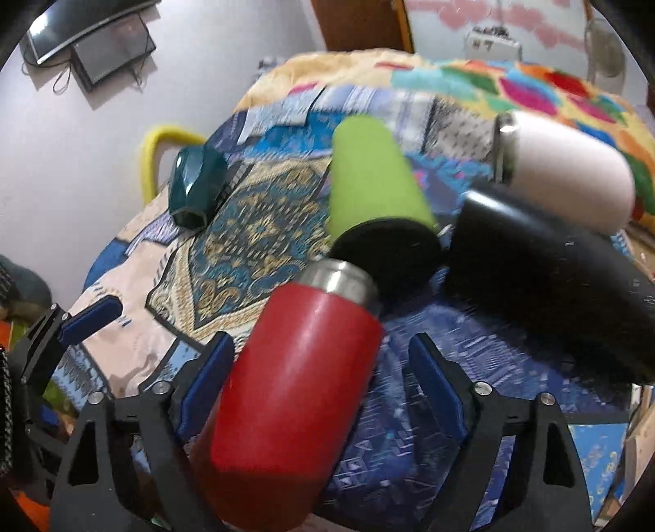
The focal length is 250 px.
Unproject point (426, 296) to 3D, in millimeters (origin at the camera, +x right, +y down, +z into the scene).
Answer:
(65, 15, 145)

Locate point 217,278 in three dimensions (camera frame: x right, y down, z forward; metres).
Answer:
(-0.088, 0.005, 0.204)

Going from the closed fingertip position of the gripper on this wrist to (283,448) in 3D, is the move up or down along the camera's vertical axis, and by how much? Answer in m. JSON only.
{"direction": "down", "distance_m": 0.028}

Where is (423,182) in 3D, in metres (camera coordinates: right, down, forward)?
(0.093, -0.081, 0.206)

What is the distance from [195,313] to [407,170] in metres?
0.19

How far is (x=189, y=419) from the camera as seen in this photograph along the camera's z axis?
0.200ft

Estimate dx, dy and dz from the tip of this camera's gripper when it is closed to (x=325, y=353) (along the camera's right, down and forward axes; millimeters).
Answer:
(1, -6, -39)

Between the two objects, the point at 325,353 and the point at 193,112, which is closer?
the point at 325,353

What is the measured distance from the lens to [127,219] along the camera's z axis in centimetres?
94.2

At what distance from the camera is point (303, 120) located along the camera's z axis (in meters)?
0.43

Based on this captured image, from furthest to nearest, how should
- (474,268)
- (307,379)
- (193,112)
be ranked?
(193,112), (474,268), (307,379)

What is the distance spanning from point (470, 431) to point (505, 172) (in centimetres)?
17.0

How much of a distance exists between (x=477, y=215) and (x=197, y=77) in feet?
5.25

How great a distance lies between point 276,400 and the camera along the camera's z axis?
82mm

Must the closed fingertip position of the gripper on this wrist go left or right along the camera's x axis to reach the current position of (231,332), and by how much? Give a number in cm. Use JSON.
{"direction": "left", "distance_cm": 6.3}

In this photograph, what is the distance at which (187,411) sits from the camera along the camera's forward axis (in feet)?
0.20

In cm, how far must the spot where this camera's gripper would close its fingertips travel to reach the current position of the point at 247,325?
6.4

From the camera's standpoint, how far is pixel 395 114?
1.204 feet

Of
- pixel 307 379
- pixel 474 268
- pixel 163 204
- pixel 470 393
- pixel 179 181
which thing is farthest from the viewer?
pixel 163 204

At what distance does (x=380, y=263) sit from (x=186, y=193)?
8.33 inches

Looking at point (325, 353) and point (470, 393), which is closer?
point (470, 393)

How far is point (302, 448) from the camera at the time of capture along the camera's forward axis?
77 mm

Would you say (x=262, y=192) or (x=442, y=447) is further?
(x=262, y=192)

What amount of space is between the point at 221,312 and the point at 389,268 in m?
0.13

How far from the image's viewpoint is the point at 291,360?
89 millimetres

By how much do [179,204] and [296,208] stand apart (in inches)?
4.81

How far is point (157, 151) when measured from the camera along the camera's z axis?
3.166 feet
